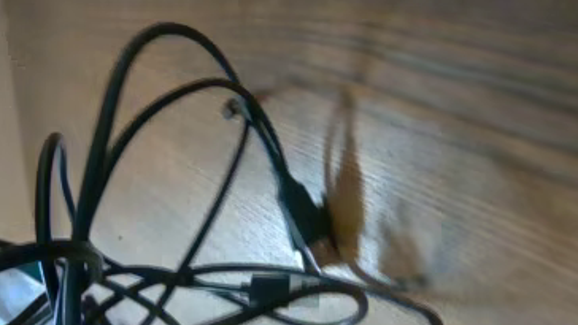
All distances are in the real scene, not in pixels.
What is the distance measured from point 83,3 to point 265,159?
12.46 inches

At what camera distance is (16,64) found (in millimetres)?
824

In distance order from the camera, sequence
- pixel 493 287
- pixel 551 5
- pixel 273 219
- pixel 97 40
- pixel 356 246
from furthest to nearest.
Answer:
pixel 97 40 → pixel 273 219 → pixel 356 246 → pixel 493 287 → pixel 551 5

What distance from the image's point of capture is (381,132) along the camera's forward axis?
0.645 ft

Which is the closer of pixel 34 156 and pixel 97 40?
pixel 97 40

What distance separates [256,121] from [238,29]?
0.050m

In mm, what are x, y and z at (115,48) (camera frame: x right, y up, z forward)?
(-143, 93, 430)

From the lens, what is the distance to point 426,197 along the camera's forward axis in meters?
0.183

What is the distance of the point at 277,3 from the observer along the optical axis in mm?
241

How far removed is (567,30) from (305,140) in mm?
120

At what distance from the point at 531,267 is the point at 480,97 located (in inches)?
2.12

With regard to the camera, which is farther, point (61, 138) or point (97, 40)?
point (61, 138)

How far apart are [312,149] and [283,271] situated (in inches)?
2.75

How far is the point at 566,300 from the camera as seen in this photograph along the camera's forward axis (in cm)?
14.5

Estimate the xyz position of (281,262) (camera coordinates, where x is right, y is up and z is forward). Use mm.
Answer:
(-4, -52, 265)

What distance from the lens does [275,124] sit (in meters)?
0.253

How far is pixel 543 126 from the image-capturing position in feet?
0.477

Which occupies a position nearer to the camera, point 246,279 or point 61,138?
point 246,279

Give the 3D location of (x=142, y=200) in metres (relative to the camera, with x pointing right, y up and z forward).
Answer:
(-0.123, -0.032, 0.429)

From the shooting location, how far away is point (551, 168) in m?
0.145

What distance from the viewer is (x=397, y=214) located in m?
0.195

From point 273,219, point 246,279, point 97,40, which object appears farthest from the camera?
point 97,40

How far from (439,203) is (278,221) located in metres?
0.103
